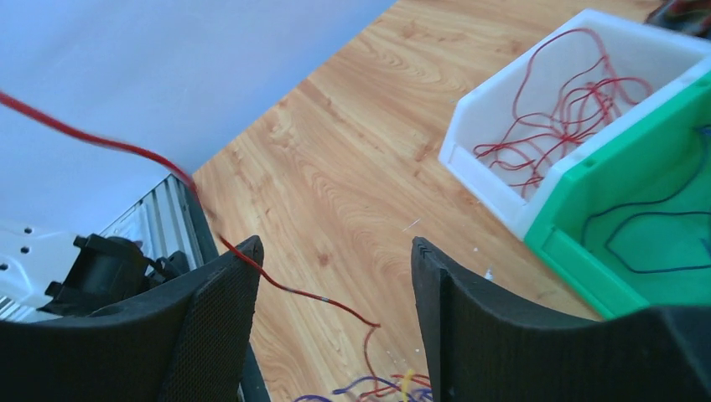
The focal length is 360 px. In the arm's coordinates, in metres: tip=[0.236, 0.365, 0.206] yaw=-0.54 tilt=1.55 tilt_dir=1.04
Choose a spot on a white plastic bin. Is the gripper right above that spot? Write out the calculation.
White plastic bin: pixel (657, 54)
Where the gripper would land: (447, 361)
Offset right in the picture ≈ 0.212 m
Offset up in the picture ≈ 0.183 m
Picture right, in the arm's axes = (cos(yaw), sin(yaw)) = (cos(-0.54), sin(-0.54)) = (0.858, -0.514)
Picture up, in the arm's axes = (-sin(yaw), cos(yaw)) = (0.514, 0.858)
Move = offset right · picture right + offset up · picture up = 0.212 · (0.858, -0.514) + 0.183 · (0.514, 0.858) = (0.276, 0.048) m
Target = tip + move = (0.236, 0.365) + (0.276, 0.048) = (0.512, 0.413) m
Length of the move = √(0.276² + 0.048²) = 0.280 m
Lined up (within 0.02 m)? 0.280 ≥ 0.02, so no
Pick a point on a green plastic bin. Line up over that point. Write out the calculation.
Green plastic bin: pixel (643, 167)
Where the gripper would land: (447, 361)
Offset right in the picture ≈ 0.175 m
Offset up in the picture ≈ 0.107 m
Picture right, in the arm's axes = (cos(yaw), sin(yaw)) = (cos(-0.54), sin(-0.54)) = (0.858, -0.514)
Picture up, in the arm's axes = (-sin(yaw), cos(yaw)) = (0.514, 0.858)
Move = offset right · picture right + offset up · picture up = 0.175 · (0.858, -0.514) + 0.107 · (0.514, 0.858) = (0.205, 0.002) m
Target = tip + move = (0.236, 0.365) + (0.205, 0.002) = (0.441, 0.367) m
Length of the move = √(0.205² + 0.002²) = 0.205 m
Lined up before the move (within 0.02 m)? 0.205 ≥ 0.02, so no
